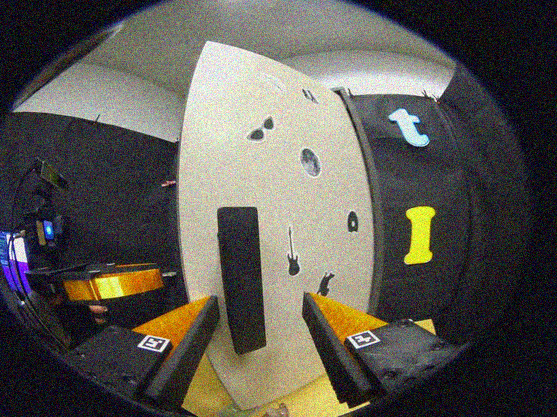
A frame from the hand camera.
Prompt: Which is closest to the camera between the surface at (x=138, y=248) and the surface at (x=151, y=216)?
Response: The surface at (x=138, y=248)

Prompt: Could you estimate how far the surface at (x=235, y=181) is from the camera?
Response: 157 mm

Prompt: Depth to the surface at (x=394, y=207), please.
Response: 677 mm

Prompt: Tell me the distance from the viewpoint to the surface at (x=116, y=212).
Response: 645 mm

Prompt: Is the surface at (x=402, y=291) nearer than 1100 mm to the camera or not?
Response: Yes

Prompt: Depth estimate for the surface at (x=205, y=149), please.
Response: 142 mm

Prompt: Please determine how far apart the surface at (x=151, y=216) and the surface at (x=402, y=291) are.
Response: 1291 mm

